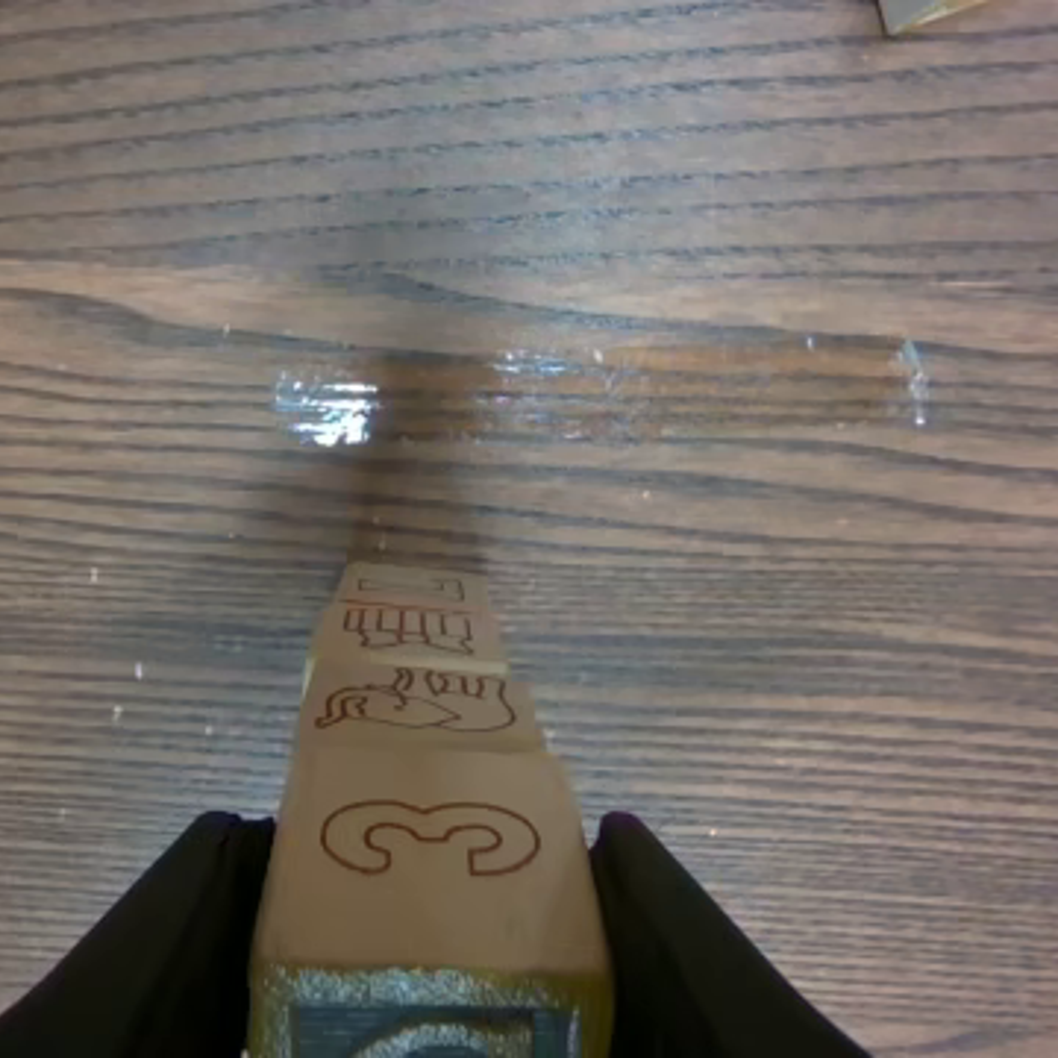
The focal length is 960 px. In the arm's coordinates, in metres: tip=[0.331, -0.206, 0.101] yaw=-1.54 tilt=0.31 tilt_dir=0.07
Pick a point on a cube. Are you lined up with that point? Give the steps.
Cube: at (430, 944)
Going straight down, the gripper lands at: (386, 869)
Error right in the image ≈ 0.004 m
Error up in the image ≈ 0.005 m, after correcting for the viewing angle (in raw pixels, the point is below the landing spot)
Image right, in the arm's axes = (cos(yaw), sin(yaw)) = (cos(-1.54), sin(-1.54)) = (0.031, -1.000)
Image up, in the arm's axes = (-sin(yaw), cos(yaw)) = (1.000, 0.031)
Move = error right × image right + error up × image up = 0.004 × (0.031, -1.000) + 0.005 × (1.000, 0.031) = (0.005, -0.004) m
Goal = tip + move = (0.331, -0.206) + (0.005, -0.004) = (0.336, -0.210) m
Length of the move = √(0.005² + (-0.004)²) = 0.006 m
Lined up (within 0.02 m)? 0.006 < 0.02, so yes
